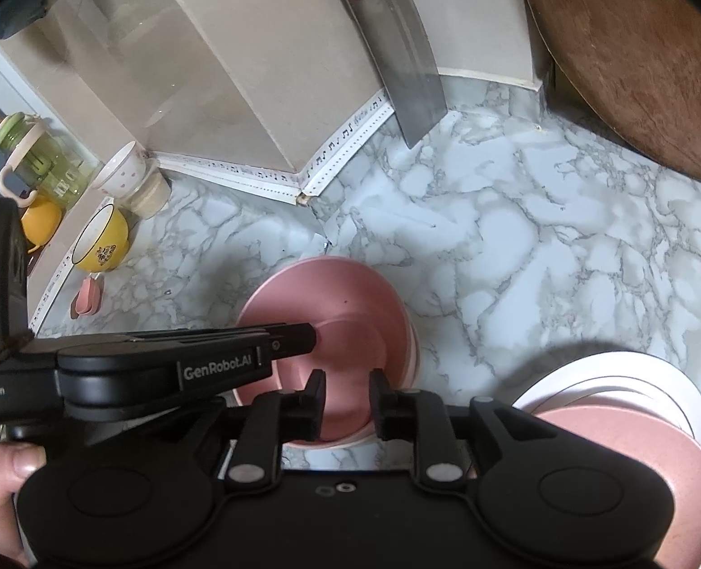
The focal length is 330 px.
Does point x=341, y=60 fall at a range of less than 20 cm from the camera? Yes or no?
=> No
Does point x=446, y=502 fall at a range of less than 9 cm from the camera? Yes or no?
=> Yes
Does point x=295, y=206 fall at a range of less than 80 cm from the camera? Yes or no?
=> Yes
Does point x=579, y=399 fall at a range of less than 42 cm from the camera? Yes or no?
=> Yes
